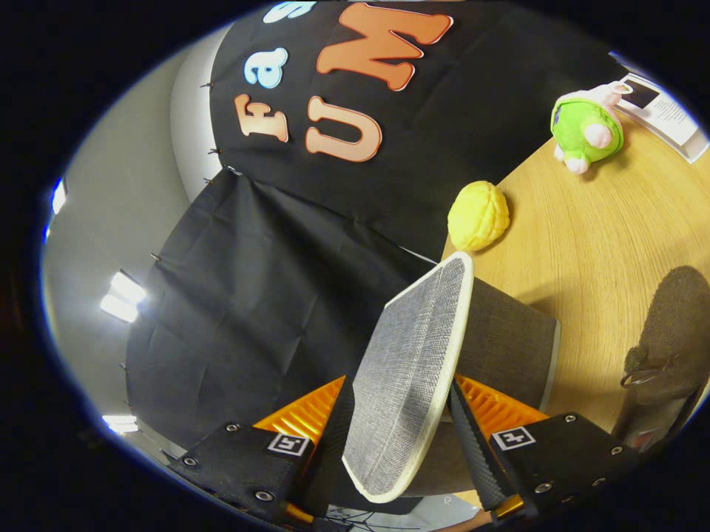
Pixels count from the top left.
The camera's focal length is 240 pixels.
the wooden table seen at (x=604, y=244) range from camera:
16.9 cm
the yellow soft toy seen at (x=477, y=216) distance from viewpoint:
42.4 cm
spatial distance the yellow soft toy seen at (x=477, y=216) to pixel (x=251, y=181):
125.2 cm
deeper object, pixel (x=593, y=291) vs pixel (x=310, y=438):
Pixel (x=593, y=291)
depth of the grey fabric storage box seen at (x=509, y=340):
17.6 cm
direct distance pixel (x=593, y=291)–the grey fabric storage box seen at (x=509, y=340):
13.1 cm
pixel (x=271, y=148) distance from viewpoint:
94.3 cm
